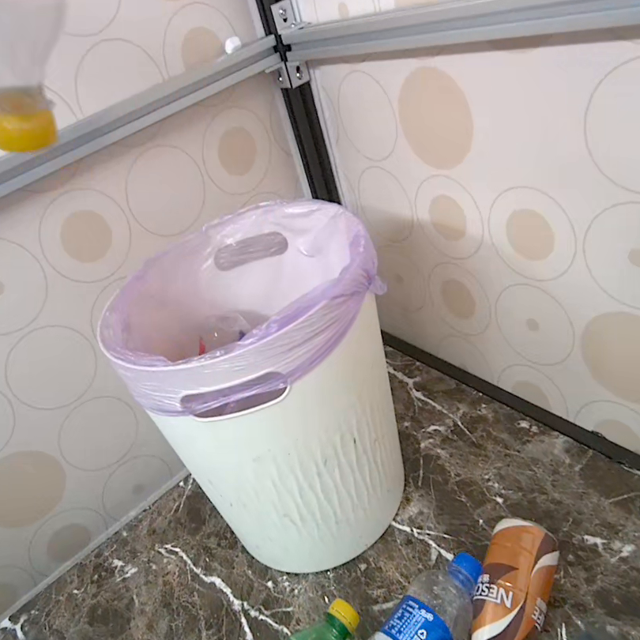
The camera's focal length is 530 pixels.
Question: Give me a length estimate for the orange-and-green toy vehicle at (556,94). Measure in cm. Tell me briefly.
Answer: There isn't an orange-and-green toy vehicle in this view.

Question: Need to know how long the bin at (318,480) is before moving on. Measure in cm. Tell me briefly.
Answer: The longest visible dimension of the bin at (318,480) is 37.0 centimeters.

